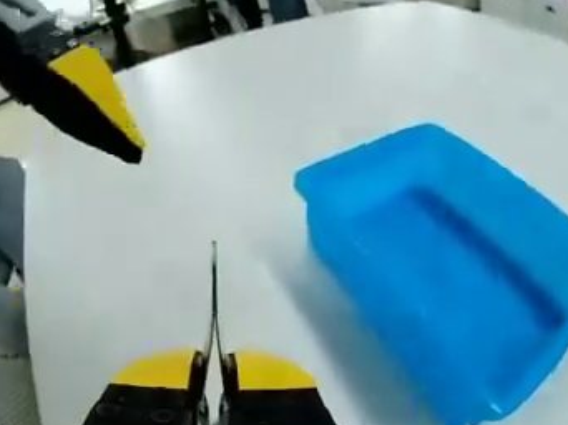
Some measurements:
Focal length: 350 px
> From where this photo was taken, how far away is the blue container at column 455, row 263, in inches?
8.1
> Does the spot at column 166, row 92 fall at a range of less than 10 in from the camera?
no
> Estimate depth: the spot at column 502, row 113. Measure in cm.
34.8
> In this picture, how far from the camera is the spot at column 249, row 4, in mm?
2194
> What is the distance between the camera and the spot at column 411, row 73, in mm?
445
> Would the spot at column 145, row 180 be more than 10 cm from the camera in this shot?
yes
